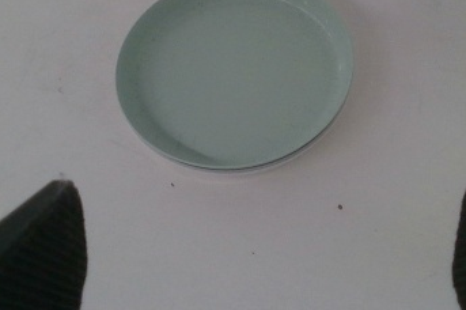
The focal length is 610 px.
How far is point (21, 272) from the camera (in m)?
0.089
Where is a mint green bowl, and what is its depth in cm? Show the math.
Position in the image: (235, 59)
Edges: (117, 72), (351, 72)
Size in pixels = 351 - 117 = 234 px
Real size ≈ 18.5 cm
Depth = focal length · real size / size in pixels = 610 · 18.5 / 234 = 48.2 cm
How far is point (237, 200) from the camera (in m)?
0.440
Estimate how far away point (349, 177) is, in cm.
44.3
